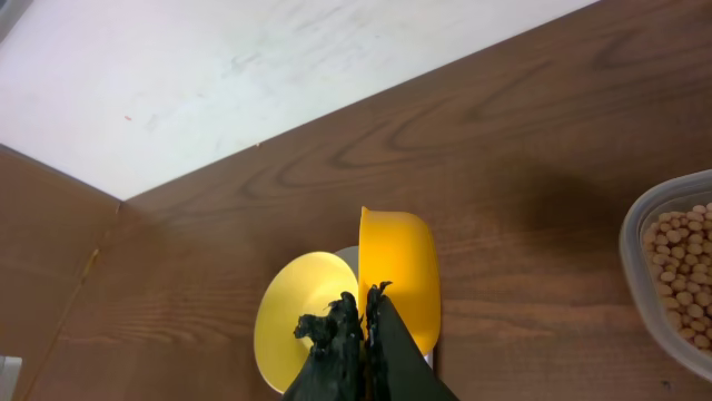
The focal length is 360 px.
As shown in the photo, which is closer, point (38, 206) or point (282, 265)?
point (282, 265)

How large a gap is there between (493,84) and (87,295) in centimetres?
90.3

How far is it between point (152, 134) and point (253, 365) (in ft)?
1.59

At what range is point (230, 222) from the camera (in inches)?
23.64

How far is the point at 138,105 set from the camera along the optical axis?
24.29 inches

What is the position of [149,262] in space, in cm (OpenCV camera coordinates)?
(-39.5, 12.4, 69.8)

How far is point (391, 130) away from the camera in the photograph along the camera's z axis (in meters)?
0.48

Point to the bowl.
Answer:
(293,316)

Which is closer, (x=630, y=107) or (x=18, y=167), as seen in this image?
(x=630, y=107)

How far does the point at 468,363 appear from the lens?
294 millimetres

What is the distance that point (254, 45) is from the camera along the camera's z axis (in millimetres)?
488

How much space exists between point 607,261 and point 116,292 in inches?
32.03

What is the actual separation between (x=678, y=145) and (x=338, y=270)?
0.30 meters

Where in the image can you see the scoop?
(403, 267)

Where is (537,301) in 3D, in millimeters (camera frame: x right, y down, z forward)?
(148, 82, 287)

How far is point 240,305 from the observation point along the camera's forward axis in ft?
1.60

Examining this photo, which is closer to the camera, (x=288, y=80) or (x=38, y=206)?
(x=288, y=80)

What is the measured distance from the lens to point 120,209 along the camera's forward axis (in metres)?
0.93

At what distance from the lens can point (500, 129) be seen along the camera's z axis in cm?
38.7
